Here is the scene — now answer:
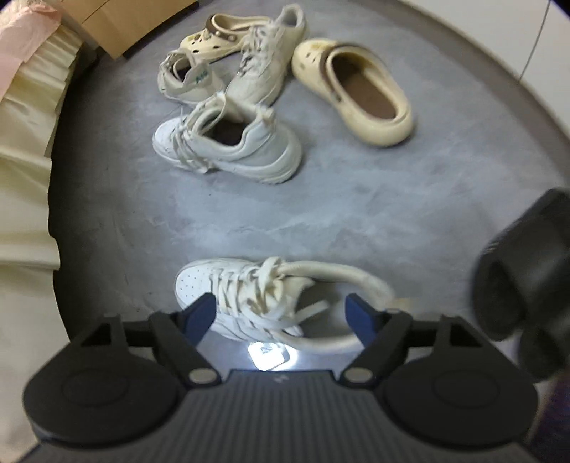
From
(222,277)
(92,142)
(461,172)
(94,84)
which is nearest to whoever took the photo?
(222,277)

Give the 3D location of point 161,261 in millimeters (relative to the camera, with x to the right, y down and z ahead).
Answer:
(-205, 41, 417)

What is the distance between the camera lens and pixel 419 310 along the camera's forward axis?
0.299 metres

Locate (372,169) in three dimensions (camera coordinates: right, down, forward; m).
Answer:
(0.131, -0.099, 0.362)

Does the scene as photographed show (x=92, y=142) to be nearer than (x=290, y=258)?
No

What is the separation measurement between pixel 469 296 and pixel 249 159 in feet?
1.142

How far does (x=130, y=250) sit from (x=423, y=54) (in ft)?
2.330

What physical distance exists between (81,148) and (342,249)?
815 mm

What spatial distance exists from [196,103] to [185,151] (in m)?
0.155

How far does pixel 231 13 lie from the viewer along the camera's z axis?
61.7 cm

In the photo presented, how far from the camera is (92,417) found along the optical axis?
0.122 feet

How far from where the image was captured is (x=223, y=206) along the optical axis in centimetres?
41.1

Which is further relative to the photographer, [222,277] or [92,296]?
[92,296]

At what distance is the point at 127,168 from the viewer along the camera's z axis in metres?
0.510

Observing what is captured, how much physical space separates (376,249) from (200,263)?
231mm

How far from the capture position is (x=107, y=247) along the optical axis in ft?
1.531

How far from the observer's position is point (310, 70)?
0.374 m

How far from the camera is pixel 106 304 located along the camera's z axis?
1.415 feet

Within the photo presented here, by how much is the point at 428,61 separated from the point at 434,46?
2.71 inches

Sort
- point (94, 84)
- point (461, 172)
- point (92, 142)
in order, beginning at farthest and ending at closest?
point (94, 84) → point (92, 142) → point (461, 172)

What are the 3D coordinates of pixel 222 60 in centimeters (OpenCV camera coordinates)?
(-14.5, -43.3, 52.9)

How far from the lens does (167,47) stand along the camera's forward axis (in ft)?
2.122

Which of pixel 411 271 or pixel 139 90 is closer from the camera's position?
pixel 411 271
